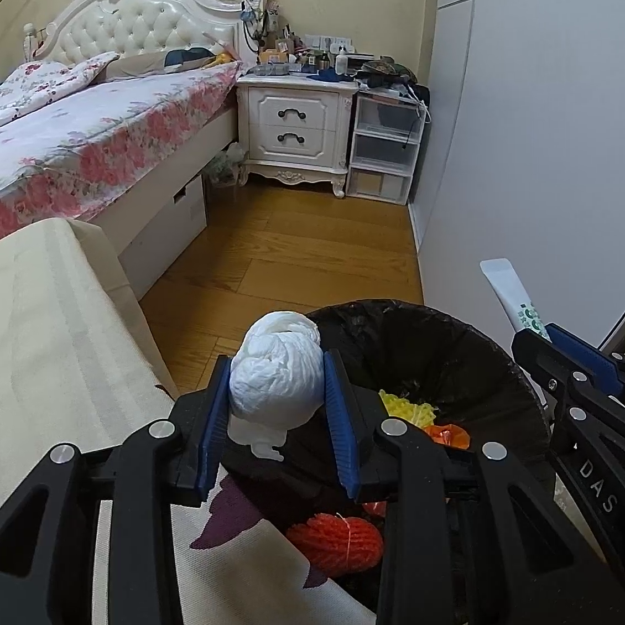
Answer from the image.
Tell me if the white tissue ball would slide into a 0.013 meters opening without touching the sides.
Answer:
no
Checking: how far is the nightstand near <293, 119> from the white tissue ball near <278, 362>? No need to be exact.
Answer:
1.48 meters
